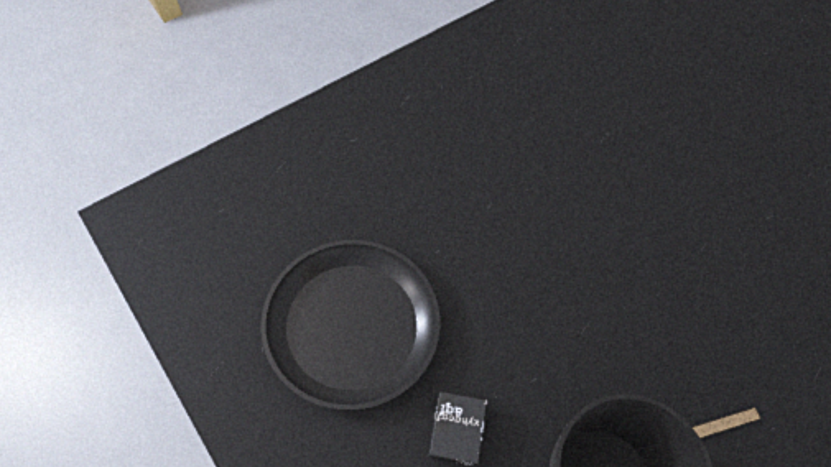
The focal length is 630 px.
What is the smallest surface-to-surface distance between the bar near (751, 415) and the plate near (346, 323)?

250 millimetres

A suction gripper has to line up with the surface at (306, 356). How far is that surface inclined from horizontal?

0°

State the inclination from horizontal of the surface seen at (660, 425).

82°

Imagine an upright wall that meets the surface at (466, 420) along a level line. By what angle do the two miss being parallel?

90°

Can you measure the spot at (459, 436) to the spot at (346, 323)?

159 millimetres

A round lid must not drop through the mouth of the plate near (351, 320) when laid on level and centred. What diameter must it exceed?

165 millimetres

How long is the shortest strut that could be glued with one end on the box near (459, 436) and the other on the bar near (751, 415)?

193 millimetres

